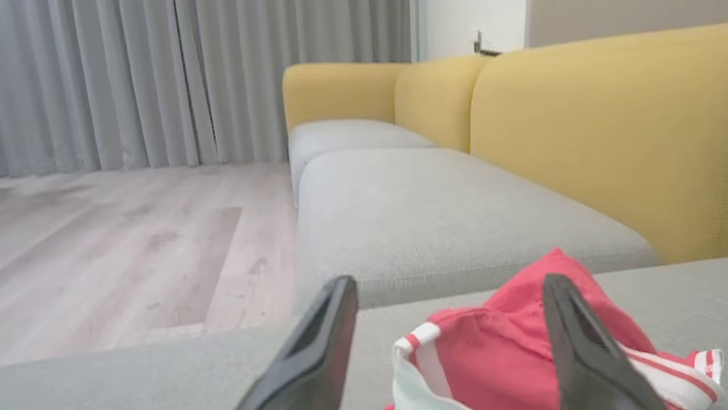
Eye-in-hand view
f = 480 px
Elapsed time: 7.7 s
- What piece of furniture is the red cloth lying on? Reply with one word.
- Sofa
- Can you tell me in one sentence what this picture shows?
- A gripper reaches toward a crumpled red and white cloth on a grey and yellow sofa, with a pale wood floor and grey curtains behind.
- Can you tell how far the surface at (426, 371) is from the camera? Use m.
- 0.18m
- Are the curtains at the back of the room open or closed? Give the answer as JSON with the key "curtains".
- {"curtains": "closed"}
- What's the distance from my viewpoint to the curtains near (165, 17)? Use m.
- 3.45m
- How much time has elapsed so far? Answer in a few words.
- 7.7 seconds
